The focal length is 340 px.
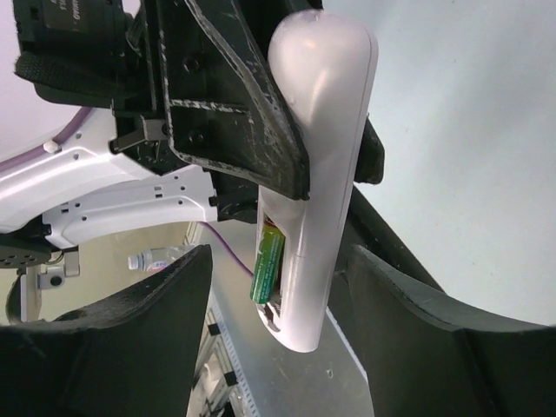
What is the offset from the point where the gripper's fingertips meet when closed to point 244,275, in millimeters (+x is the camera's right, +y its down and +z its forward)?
(-76, 119, 559)

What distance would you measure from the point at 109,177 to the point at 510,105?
1.149 feet

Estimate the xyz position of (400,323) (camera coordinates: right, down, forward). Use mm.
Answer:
(28, 27, 80)

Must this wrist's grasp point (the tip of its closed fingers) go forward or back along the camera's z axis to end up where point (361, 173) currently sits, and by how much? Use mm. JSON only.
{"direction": "back", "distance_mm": 36}

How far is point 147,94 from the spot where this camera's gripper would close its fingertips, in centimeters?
16.4

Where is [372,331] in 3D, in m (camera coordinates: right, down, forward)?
(0.028, 0.037, 0.104)

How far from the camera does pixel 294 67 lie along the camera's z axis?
0.10 meters

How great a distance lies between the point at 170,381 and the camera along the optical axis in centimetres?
8.9

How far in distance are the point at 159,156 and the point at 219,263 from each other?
57.5 centimetres

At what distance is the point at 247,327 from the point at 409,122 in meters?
0.53

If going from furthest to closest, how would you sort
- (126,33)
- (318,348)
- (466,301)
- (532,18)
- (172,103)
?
(318,348)
(466,301)
(532,18)
(126,33)
(172,103)

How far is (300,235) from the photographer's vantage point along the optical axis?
0.13 metres

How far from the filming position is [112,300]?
0.09 meters

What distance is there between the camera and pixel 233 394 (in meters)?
0.78

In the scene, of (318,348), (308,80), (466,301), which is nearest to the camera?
(308,80)

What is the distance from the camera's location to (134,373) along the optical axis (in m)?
0.07

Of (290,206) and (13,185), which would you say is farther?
(13,185)

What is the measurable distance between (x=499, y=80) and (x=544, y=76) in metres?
0.03

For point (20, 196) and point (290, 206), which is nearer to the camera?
point (290, 206)

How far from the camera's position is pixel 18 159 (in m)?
0.29

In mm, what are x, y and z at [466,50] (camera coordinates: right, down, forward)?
(171, -148, 312)

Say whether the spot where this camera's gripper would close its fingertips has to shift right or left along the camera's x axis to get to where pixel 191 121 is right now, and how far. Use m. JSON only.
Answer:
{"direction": "left", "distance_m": 0.038}

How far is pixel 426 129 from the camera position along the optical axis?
0.35 m

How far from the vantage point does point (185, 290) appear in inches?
4.04

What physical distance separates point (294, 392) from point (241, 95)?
0.57 metres

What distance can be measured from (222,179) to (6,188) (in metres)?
0.22

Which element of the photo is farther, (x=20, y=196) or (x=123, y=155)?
(x=20, y=196)
